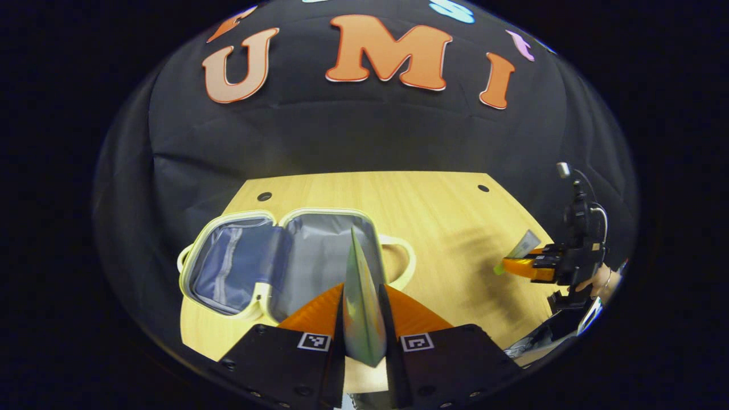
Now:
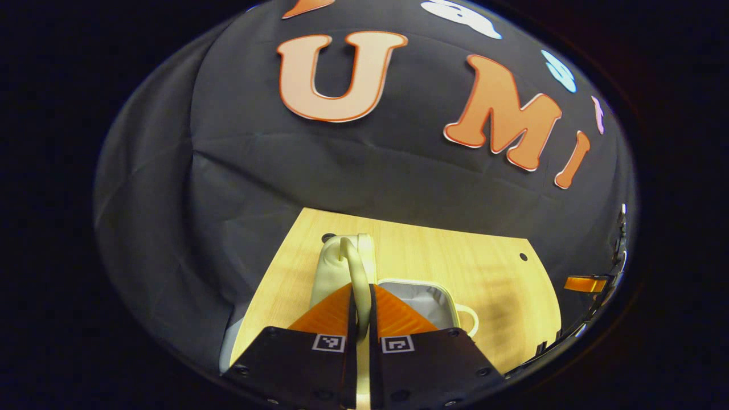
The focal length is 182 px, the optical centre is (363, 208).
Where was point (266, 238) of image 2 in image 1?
hidden
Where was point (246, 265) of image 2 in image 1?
hidden
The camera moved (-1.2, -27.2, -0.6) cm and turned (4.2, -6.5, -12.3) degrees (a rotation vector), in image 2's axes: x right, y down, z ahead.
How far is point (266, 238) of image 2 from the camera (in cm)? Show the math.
Same point in image 1: hidden, so can't triangulate
Depth by eye ≈ 75.6 cm
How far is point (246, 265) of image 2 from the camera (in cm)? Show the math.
Same point in image 1: hidden, so can't triangulate
Depth by eye ≈ 78.3 cm
